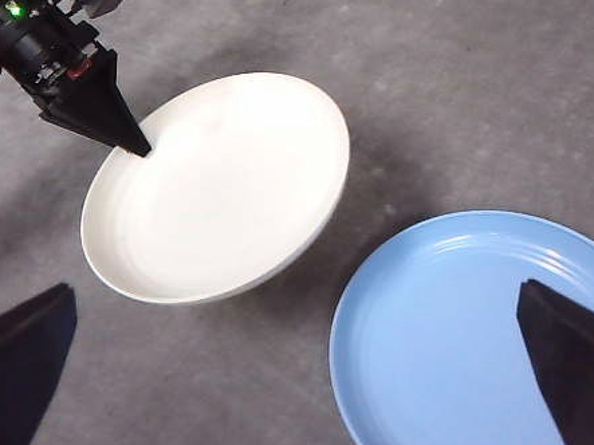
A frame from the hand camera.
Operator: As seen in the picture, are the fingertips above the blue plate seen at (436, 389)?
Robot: Yes.
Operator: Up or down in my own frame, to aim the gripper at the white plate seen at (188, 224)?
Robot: Down.
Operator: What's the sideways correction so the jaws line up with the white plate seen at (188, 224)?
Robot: Left: 8 cm.
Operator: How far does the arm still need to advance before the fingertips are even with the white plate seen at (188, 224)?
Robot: Approx. 27 cm.
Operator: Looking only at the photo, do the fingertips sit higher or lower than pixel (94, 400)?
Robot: Higher.
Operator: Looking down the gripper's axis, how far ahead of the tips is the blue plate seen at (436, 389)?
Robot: Approx. 20 cm.
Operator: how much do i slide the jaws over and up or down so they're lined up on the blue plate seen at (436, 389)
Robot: Right: 9 cm / down: 20 cm.
